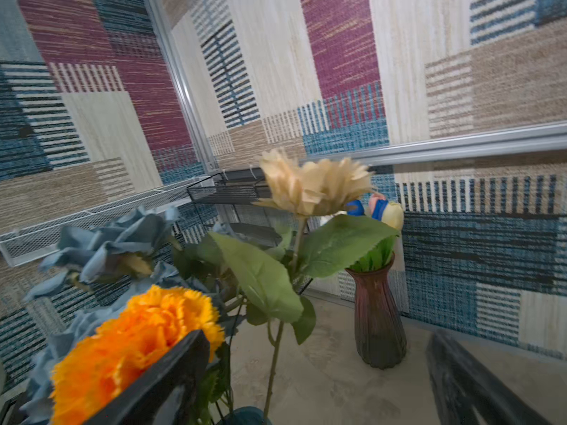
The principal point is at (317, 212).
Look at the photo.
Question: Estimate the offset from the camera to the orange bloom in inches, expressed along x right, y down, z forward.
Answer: (-3.6, 2.4, 4.2)

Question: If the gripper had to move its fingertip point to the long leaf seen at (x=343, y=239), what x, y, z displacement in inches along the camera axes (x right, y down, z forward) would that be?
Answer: (0.8, -1.1, 4.1)

